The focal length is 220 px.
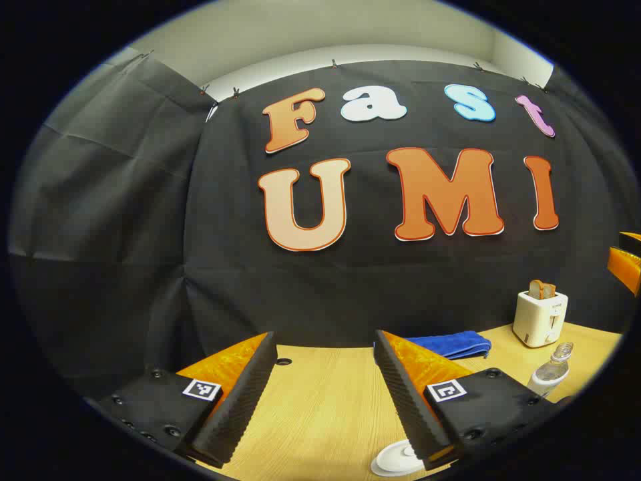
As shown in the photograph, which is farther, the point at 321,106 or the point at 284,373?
the point at 321,106

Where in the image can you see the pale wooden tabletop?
(325, 414)

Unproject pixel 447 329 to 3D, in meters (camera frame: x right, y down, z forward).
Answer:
(0.419, 0.334, 0.562)

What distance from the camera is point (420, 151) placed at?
22.74 inches

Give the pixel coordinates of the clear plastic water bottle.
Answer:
(552, 369)

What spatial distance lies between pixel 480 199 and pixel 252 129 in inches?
34.31

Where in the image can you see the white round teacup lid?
(396,459)

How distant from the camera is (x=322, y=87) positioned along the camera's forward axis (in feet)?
2.29

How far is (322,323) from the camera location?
0.67 metres

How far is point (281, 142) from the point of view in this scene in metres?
0.70

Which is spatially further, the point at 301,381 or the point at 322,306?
the point at 322,306

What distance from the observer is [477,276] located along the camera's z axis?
0.53m

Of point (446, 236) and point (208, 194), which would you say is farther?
point (208, 194)

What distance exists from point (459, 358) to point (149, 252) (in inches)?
40.11

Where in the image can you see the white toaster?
(539, 318)

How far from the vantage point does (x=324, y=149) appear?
2.223 feet

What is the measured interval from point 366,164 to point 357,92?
0.40 metres

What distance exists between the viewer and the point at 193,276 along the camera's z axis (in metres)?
0.69

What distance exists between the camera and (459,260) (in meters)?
0.56

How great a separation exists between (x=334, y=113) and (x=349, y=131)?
0.401 ft

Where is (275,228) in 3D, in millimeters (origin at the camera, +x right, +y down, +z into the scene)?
(-148, -46, 690)
